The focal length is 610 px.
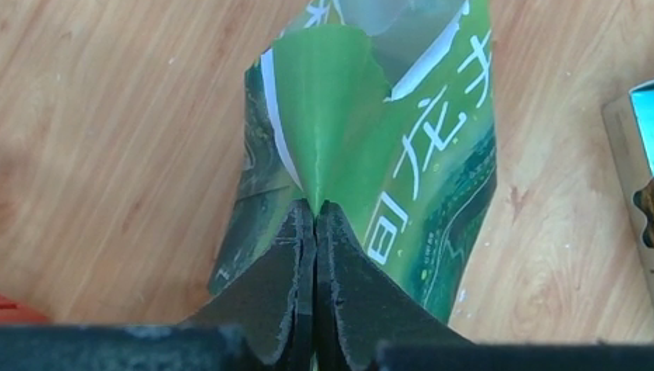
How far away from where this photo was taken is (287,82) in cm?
14.1

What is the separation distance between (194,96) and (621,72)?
0.307 metres

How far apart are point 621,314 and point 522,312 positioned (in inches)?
2.52

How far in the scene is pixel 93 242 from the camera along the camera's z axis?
432mm

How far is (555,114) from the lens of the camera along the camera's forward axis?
1.394 feet

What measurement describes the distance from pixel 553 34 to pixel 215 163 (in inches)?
10.26

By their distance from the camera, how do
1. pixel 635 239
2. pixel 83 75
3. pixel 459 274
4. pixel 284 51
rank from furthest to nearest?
pixel 83 75 > pixel 635 239 > pixel 459 274 > pixel 284 51

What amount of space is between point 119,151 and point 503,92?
0.915 feet

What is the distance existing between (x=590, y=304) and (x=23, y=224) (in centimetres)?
39.8

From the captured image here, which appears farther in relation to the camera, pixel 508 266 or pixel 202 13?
pixel 202 13

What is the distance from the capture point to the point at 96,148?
1.444 ft

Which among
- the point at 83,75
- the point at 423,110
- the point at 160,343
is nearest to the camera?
the point at 160,343

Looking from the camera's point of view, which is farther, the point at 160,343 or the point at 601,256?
the point at 601,256

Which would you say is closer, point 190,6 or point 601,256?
point 601,256

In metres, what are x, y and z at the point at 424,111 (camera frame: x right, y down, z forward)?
(0.038, -0.029, 0.237)

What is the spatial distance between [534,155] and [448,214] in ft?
0.500

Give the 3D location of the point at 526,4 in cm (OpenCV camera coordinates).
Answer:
(14.6, -13.2, 43.5)

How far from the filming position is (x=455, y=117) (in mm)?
256

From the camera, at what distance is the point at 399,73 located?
21.0cm

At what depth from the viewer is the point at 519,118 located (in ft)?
1.397

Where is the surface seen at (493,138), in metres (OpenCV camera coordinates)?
(0.080, -0.023, 0.293)

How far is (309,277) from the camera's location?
9.9 centimetres

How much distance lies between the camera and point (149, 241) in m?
0.430
